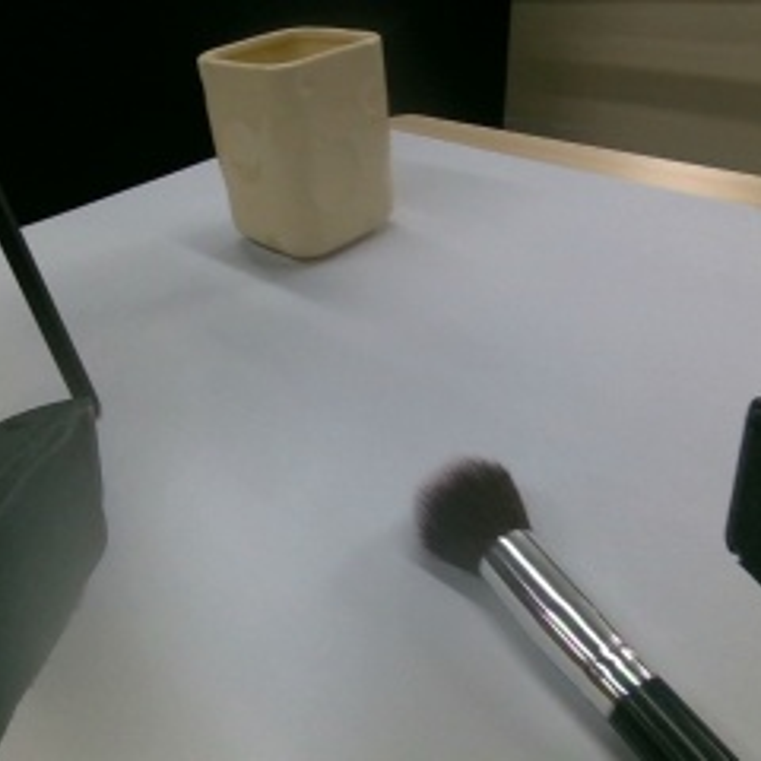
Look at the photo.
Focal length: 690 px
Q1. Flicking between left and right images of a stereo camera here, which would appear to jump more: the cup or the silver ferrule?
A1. The silver ferrule.

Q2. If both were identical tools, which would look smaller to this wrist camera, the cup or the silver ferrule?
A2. The cup.

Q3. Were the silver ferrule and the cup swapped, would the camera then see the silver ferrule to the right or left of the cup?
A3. Left.

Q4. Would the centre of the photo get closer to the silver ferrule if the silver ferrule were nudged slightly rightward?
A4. No.

